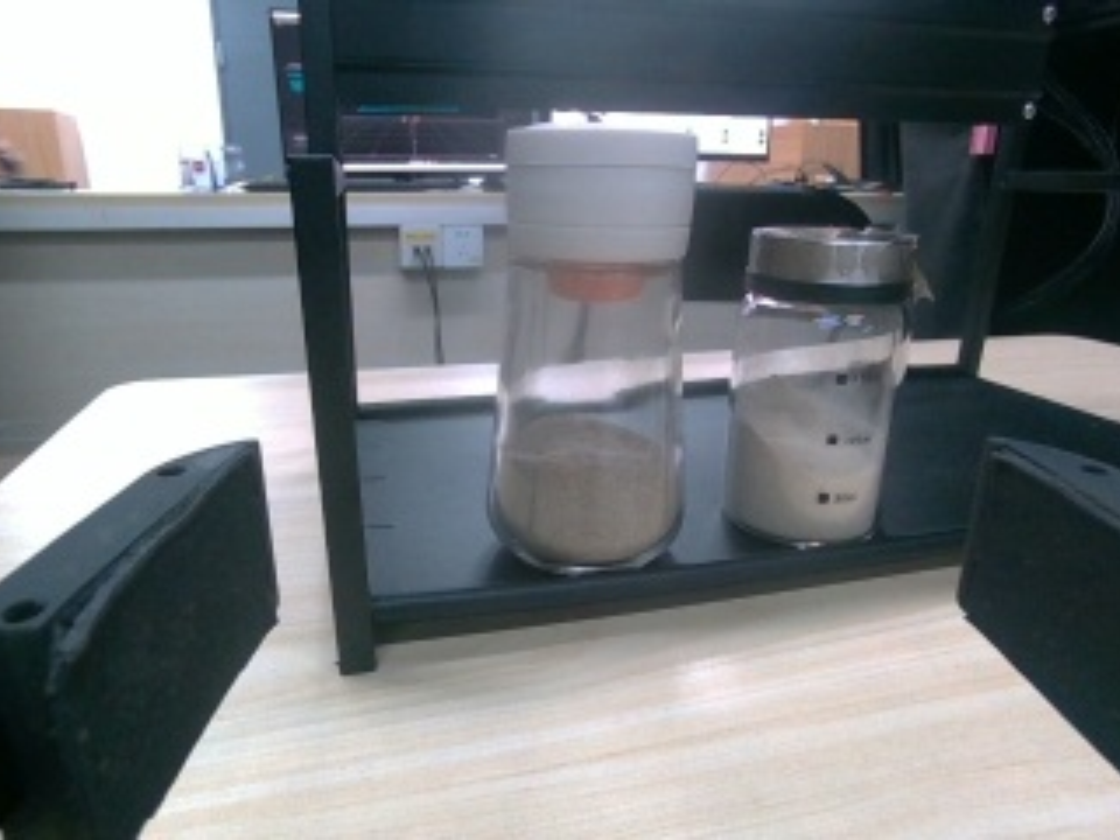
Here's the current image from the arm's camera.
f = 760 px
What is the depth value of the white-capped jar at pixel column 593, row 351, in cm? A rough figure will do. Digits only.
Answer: 26
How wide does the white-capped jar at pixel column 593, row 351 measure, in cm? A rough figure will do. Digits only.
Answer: 6
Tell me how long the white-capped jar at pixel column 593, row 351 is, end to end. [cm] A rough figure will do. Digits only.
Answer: 15
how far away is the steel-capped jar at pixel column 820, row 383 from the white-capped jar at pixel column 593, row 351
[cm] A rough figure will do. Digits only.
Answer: 10
